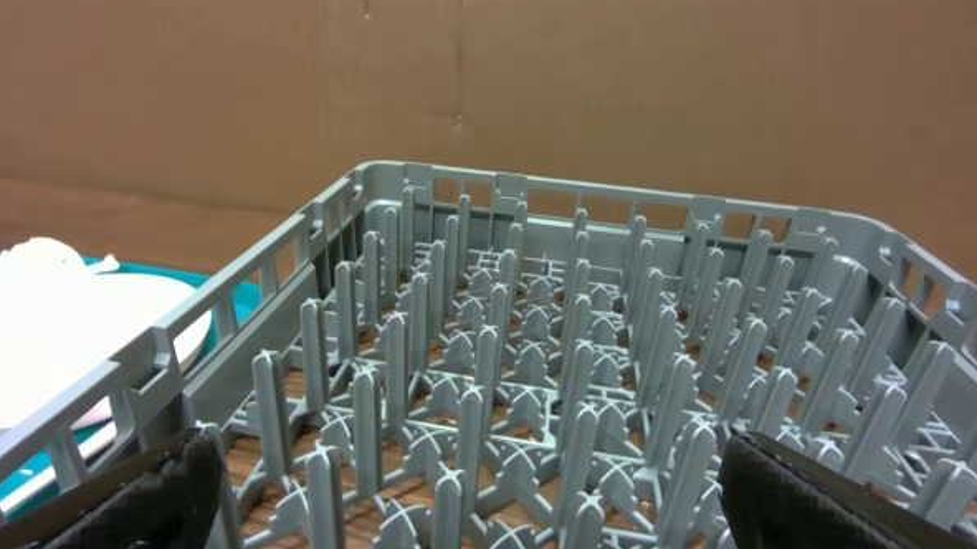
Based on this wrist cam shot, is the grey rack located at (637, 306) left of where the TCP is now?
No.
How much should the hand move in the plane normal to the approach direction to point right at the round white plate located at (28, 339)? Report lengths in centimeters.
Left by 31.9 cm, down by 13.9 cm.
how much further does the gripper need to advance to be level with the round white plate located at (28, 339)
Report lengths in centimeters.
Roughly 25.1 cm.
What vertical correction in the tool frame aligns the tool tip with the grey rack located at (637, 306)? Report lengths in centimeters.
Down by 15.6 cm.
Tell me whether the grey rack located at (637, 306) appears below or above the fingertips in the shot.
Above.
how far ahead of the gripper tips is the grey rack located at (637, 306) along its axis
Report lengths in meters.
Roughly 0.335 m.
